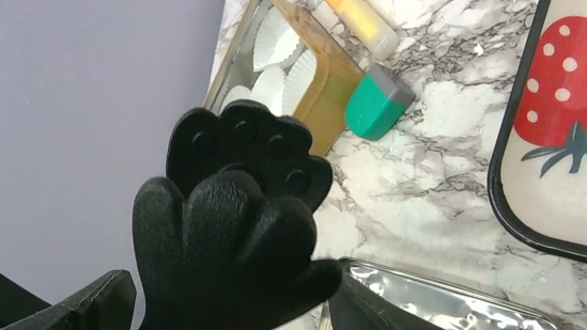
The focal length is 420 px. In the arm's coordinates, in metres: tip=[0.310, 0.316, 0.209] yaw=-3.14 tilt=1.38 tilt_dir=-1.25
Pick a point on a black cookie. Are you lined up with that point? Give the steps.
Black cookie: pixel (250, 140)
Spot straight below the gripper: (516, 313)
Offset right in the picture ≈ 0.042 m, ignoring height (the point only appears left of the landing spot because of the viewpoint)
Offset up in the picture ≈ 0.031 m
Picture right, in the arm's axes = (cos(yaw), sin(yaw)) = (cos(-3.14), sin(-3.14)) = (-1.000, -0.002)
Picture up, in the arm's axes = (-sin(yaw), cos(yaw)) = (0.002, -1.000)
Move = offset right × picture right + offset up × picture up = 0.042 × (-1.000, -0.002) + 0.031 × (0.002, -1.000) = (-0.042, -0.031) m
New position = tip + move = (0.310, 0.316) + (-0.042, -0.031) = (0.268, 0.285) m
Length of the move = √((-0.042)² + (-0.031)²) = 0.052 m
Lined up (within 0.02 m)? 0.052 ≥ 0.02, so no
